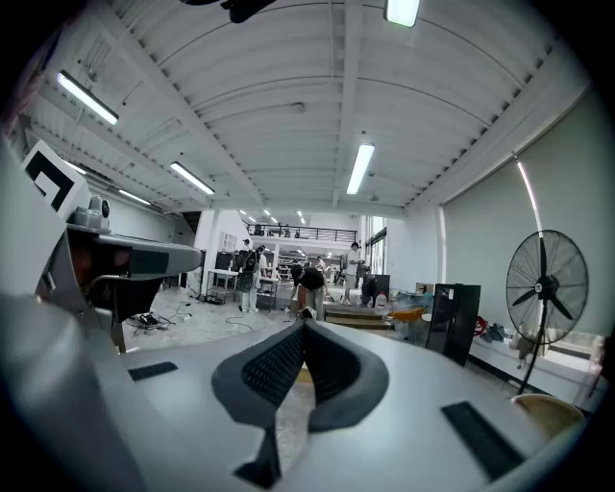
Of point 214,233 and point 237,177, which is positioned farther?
point 214,233

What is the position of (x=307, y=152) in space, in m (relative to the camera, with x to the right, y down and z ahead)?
(0.016, -1.415, 1.929)

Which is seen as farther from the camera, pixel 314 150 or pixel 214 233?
pixel 214 233

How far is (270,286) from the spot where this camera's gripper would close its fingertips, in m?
3.441

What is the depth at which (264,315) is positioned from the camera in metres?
2.747

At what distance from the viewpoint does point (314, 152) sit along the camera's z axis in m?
1.918

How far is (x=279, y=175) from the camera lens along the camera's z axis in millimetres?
2575

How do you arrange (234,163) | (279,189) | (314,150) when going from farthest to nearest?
(279,189), (234,163), (314,150)

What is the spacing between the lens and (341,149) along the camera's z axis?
1.723 m

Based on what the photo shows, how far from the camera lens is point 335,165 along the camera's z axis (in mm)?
2161

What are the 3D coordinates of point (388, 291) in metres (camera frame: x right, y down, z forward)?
(2.037, 1.104, 3.250)

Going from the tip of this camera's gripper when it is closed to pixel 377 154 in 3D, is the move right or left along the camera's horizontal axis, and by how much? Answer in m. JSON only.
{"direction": "right", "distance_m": 1.019}

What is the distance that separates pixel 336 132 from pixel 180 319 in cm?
349.8

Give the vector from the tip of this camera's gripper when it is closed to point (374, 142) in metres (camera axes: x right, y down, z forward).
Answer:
(0.895, -1.435, 1.460)

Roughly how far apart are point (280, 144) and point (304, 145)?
1.135 feet

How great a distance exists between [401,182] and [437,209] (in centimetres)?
88.4

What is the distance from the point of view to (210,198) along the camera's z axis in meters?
3.666

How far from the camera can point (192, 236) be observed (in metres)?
4.849

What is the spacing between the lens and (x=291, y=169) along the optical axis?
2374 millimetres

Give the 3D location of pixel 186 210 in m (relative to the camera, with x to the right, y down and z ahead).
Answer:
(-3.918, -1.193, 3.870)

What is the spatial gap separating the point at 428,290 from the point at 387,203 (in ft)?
6.944

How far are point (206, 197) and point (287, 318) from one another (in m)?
3.900

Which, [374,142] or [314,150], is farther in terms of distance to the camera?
[314,150]

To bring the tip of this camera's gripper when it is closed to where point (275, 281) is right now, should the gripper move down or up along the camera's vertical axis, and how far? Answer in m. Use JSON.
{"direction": "down", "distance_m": 0.694}

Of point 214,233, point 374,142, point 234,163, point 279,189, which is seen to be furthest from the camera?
point 214,233

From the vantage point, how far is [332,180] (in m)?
2.577

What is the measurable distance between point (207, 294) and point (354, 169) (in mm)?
4116
